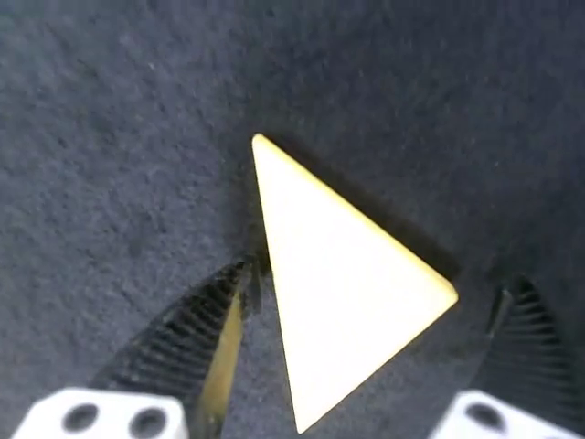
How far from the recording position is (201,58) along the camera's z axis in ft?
0.325

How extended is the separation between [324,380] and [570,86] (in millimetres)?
103

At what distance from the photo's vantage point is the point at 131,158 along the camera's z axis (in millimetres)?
110

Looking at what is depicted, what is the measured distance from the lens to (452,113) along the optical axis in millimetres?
101

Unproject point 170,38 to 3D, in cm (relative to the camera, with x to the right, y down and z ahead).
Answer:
(-2.7, -4.1, 9.8)

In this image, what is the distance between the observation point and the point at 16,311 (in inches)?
5.23

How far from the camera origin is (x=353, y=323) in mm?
120

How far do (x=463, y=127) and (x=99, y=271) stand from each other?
10.9 cm

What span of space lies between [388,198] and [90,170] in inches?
3.15

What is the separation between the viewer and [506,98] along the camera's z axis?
9.9 cm

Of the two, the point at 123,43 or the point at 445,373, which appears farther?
the point at 445,373

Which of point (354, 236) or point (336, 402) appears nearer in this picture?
point (354, 236)

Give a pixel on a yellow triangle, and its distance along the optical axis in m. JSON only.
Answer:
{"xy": [343, 283], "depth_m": 0.116}

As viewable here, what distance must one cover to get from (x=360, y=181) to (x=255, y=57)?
0.040 m

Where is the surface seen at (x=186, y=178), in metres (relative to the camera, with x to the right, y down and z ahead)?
(-0.027, -0.009, 0.111)

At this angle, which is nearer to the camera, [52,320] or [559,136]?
[559,136]

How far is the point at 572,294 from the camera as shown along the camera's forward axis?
0.387 feet

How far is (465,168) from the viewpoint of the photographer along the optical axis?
0.347 feet
